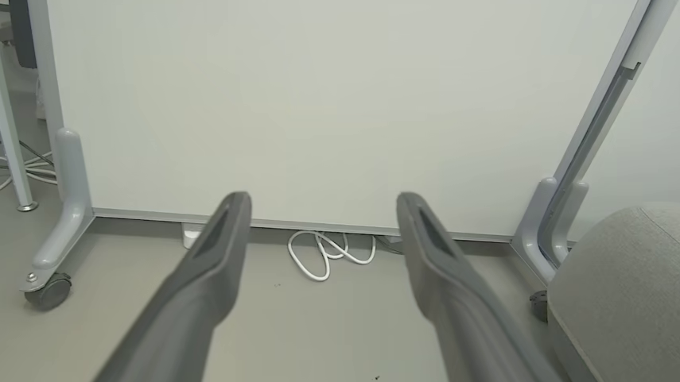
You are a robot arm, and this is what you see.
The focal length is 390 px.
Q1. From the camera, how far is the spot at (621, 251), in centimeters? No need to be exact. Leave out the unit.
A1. 54

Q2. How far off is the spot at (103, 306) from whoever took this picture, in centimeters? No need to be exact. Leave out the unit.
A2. 65

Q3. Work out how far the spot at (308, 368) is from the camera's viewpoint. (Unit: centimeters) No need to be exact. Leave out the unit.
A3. 62

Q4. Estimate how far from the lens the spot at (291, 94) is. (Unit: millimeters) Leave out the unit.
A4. 662

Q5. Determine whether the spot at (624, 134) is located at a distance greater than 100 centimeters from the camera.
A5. nope

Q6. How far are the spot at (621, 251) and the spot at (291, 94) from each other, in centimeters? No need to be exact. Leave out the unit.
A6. 56

